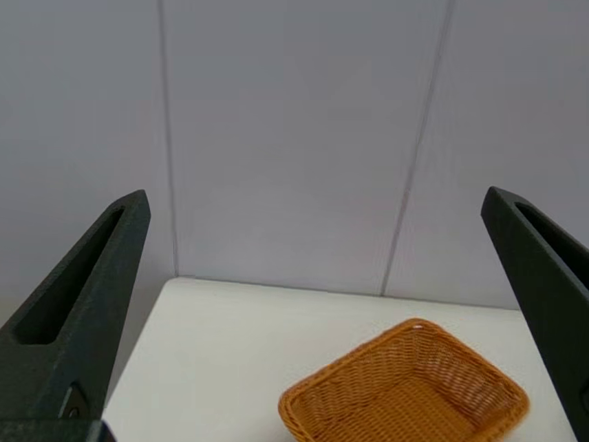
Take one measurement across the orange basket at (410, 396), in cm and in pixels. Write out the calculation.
True size ≈ 30.1 cm
Opposite edges: (290, 388), (516, 384)
Size in the image = √((516 - 290)² + (388 - 384)²) = 226 px
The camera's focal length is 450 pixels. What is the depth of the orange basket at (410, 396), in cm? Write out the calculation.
Distance from the camera = focal length · true size / size in the image = 450 · 30.1 / 226 = 59.9 cm
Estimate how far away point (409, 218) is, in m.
0.76
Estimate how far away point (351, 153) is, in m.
0.70
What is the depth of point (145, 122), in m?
0.69
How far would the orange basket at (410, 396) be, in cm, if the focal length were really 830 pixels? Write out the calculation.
Distance from the camera = focal length · true size / size in the image = 830 · 30.1 / 226 = 110.5 cm
